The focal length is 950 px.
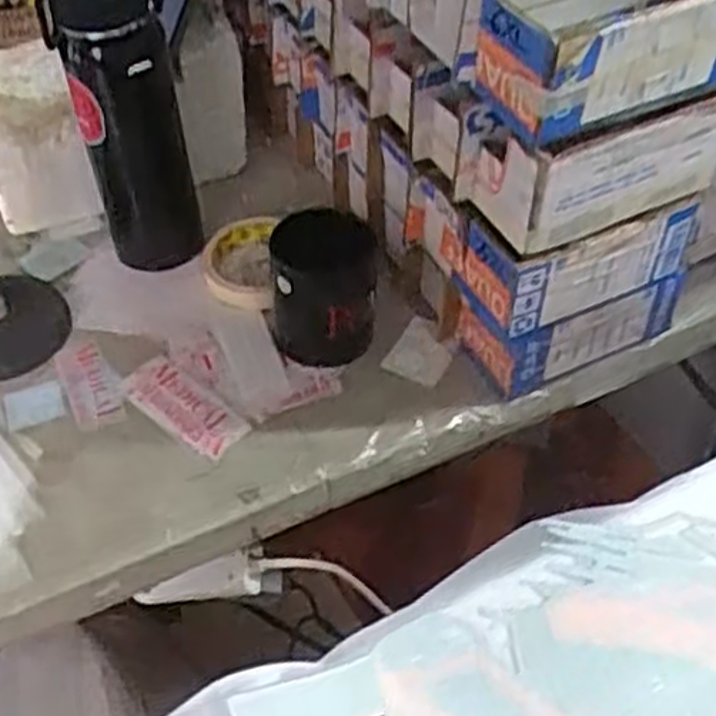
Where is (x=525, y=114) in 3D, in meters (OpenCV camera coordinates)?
(0.094, -0.137, 0.531)

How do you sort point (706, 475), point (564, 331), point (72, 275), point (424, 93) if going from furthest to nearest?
point (72, 275)
point (564, 331)
point (424, 93)
point (706, 475)

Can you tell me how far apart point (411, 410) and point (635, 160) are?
0.827ft

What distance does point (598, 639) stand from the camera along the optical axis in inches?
18.09

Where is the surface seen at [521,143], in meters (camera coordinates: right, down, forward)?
(0.095, -0.125, 0.549)

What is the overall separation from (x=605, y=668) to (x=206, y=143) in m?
0.62

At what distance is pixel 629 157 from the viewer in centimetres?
57.1

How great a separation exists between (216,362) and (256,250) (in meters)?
0.13

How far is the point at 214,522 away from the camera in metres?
0.67

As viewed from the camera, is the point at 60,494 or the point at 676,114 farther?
the point at 60,494

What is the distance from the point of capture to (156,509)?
0.67 m

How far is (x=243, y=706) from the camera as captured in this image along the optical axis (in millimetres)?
412

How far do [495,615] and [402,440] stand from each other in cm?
25.0

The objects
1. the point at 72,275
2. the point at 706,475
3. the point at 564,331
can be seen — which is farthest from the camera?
the point at 72,275

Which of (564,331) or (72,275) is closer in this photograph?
(564,331)

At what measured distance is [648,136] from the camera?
0.57 meters

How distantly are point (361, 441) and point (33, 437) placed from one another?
25.4 cm

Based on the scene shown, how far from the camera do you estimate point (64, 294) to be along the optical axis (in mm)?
826

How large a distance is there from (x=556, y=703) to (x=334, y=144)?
20.11 inches

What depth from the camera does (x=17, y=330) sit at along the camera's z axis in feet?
2.56

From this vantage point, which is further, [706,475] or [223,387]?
[223,387]

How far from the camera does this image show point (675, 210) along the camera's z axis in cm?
63.6

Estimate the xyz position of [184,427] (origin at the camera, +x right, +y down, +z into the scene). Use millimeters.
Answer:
(-131, 52, 720)
